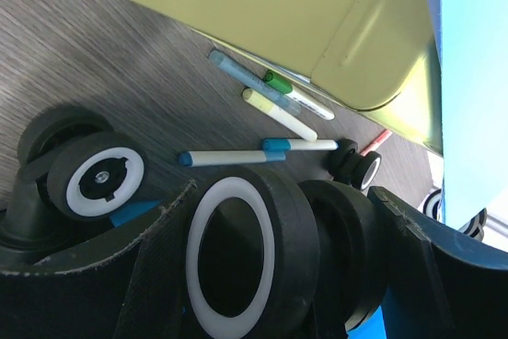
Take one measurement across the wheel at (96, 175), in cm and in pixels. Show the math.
Physical span ≈ 4.9 cm
Opposite edges: (68, 146), (124, 203)
Span in the image = sqrt((124 - 68)^2 + (203 - 146)^2) = 80 px
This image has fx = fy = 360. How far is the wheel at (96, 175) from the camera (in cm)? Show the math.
Depth = focal length * physical span / span in the image = 360 * 4.9 / 80 = 22.1 cm
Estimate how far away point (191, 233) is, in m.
0.116
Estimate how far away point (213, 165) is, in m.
0.325
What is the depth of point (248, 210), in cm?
9.9
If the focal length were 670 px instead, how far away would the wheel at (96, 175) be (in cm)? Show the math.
Depth = focal length * physical span / span in the image = 670 * 4.9 / 80 = 41.0 cm
